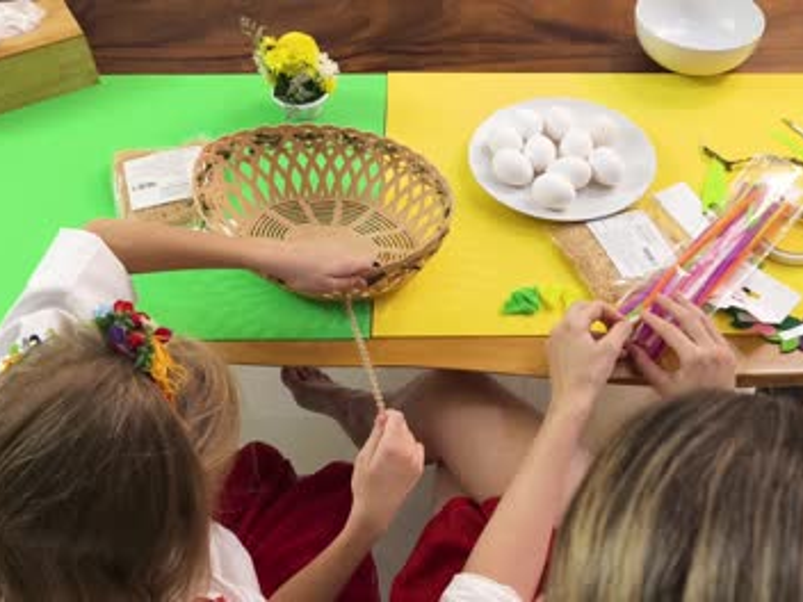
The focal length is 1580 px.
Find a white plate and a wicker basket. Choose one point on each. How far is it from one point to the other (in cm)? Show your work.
White plate: pixel (591, 192), depth ≈ 179.3 cm
Wicker basket: pixel (327, 192), depth ≈ 178.4 cm
Difference in the image plane ≈ 30.0 cm
Depth difference = 179.3 - 178.4 = 0.9 cm
Straight-line distance = √(difference in the image plane² + depth difference²) = √(30.0² + 0.9²) = 30.0 cm
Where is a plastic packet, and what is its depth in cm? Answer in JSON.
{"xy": [726, 245], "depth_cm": 170.2}
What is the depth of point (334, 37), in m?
1.980
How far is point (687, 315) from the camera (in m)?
1.627
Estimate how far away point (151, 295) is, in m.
1.700
